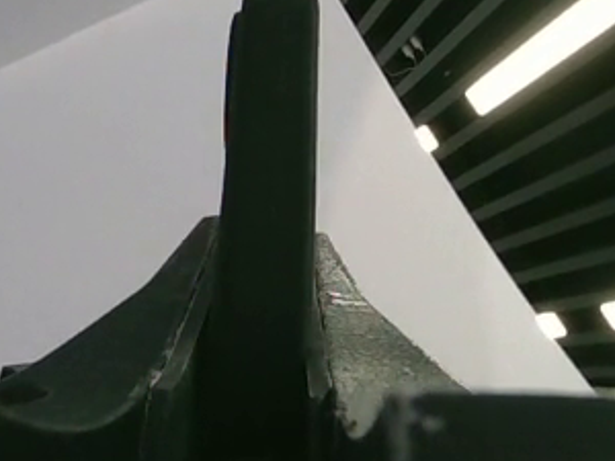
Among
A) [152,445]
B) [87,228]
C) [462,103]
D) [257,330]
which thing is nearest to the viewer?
[152,445]

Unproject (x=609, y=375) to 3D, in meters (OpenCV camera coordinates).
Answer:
(1.182, 0.562, 3.224)

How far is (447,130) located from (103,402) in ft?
10.803

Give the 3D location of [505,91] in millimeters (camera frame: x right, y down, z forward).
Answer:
(691, -489, 2793)

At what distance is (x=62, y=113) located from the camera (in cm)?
86.8

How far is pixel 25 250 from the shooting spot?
83.0 cm

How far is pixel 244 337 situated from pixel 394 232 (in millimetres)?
880

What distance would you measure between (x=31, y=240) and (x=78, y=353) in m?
0.791

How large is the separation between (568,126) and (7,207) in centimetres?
216.4

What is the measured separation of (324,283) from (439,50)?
9.851 feet

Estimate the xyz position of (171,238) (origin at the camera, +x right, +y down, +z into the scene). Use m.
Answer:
(-0.147, 0.008, 0.878)

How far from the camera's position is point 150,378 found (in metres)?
0.081

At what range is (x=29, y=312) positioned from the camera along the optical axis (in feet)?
2.691

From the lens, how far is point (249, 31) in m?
0.107

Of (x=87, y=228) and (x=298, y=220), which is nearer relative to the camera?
(x=298, y=220)

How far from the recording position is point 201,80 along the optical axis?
923 mm

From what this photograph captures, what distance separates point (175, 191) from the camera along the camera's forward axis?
34.96 inches

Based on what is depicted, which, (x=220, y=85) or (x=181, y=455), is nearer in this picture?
(x=181, y=455)

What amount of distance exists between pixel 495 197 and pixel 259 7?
10.675ft

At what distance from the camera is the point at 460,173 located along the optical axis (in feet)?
11.050

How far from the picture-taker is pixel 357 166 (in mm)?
969

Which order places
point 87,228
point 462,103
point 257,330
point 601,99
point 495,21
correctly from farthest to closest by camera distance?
point 462,103
point 495,21
point 601,99
point 87,228
point 257,330

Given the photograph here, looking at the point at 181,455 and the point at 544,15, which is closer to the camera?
the point at 181,455
